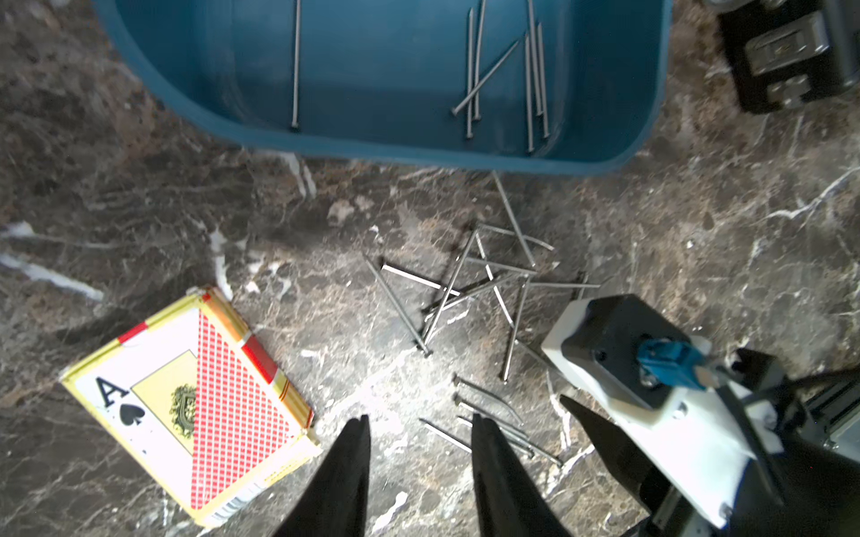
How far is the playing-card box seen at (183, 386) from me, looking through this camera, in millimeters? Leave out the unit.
148

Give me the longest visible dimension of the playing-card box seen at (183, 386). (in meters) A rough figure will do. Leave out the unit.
0.10

